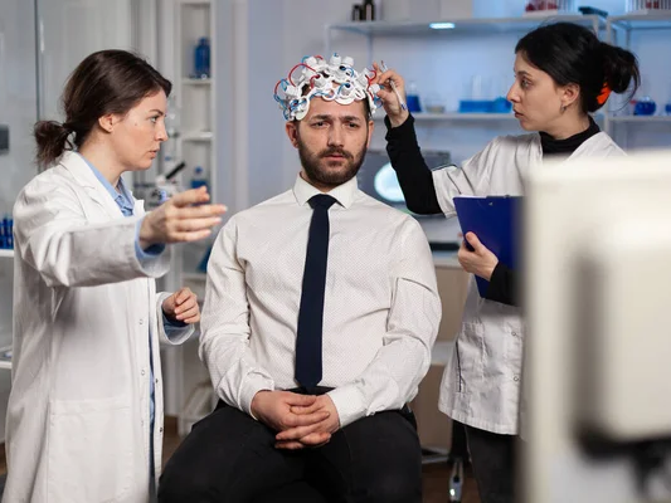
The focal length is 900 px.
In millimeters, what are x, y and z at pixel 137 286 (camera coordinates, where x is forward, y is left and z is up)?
(1862, 407, -71)

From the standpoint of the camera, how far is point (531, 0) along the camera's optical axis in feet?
13.0

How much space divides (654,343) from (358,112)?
5.36 feet

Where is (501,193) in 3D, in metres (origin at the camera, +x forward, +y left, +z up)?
(2.13, -0.39, 0.14)

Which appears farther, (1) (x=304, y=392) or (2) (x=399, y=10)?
(2) (x=399, y=10)

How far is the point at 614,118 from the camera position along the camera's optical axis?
3730 mm

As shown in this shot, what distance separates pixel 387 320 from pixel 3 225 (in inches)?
68.0

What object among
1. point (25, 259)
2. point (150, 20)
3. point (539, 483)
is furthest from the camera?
point (150, 20)

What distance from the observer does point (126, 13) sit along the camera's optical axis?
12.8 feet

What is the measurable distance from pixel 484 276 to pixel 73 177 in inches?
34.7

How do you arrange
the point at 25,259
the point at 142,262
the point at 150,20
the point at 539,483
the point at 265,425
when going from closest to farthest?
the point at 539,483
the point at 142,262
the point at 25,259
the point at 265,425
the point at 150,20

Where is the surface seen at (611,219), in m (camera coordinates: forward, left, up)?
(0.55, -0.17, 0.02)

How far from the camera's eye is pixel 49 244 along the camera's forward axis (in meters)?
1.44

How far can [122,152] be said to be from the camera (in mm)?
1879

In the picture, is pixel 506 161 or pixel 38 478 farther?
pixel 506 161

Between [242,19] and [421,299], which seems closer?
[421,299]

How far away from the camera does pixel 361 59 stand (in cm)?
446

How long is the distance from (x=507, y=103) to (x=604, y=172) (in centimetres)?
359

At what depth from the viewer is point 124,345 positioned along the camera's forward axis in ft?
5.92

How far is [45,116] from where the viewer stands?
3483mm

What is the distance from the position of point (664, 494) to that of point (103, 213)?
1417 mm

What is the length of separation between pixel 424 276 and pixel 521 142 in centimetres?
40

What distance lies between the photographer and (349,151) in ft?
7.01
